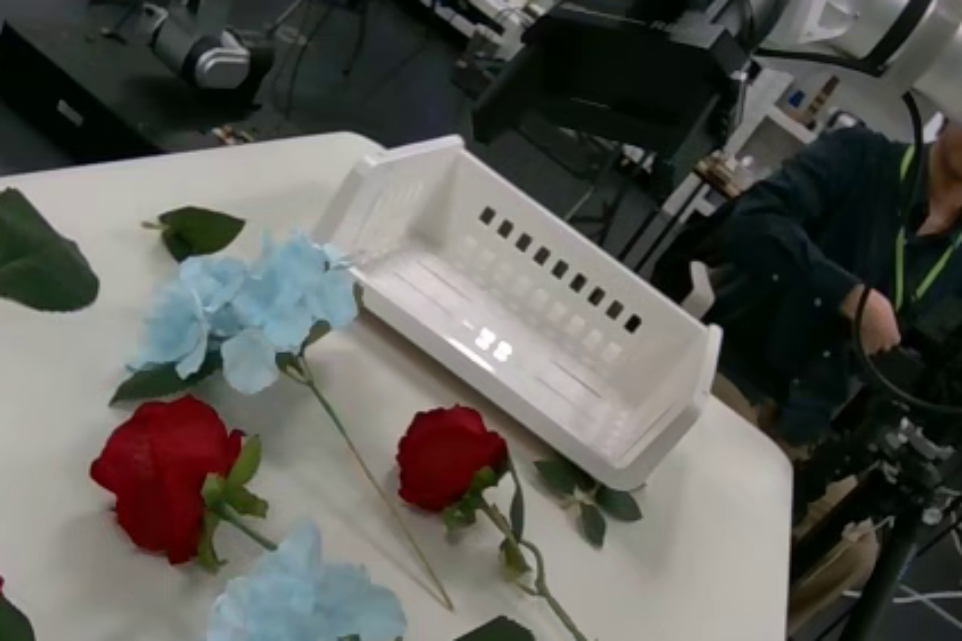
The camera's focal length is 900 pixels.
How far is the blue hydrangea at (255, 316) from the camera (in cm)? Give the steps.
Real size ≈ 13.9 cm
Endpoints: (142, 349), (354, 288)
Size in the image = sqrt((354 - 142)^2 + (349 - 288)^2) = 221 px
Distance = focal length * real size / size in the image = 900 * 13.9 / 221 = 56.6 cm
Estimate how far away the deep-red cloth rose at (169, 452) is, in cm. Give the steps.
Real size ≈ 8.3 cm
Endpoints: (130, 538), (195, 398)
Size in the image = sqrt((195 - 130)^2 + (538 - 398)^2) = 154 px
Distance = focal length * real size / size in the image = 900 * 8.3 / 154 = 48.5 cm
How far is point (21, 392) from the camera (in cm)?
52.3
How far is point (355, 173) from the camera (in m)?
0.772
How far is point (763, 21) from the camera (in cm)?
48.6
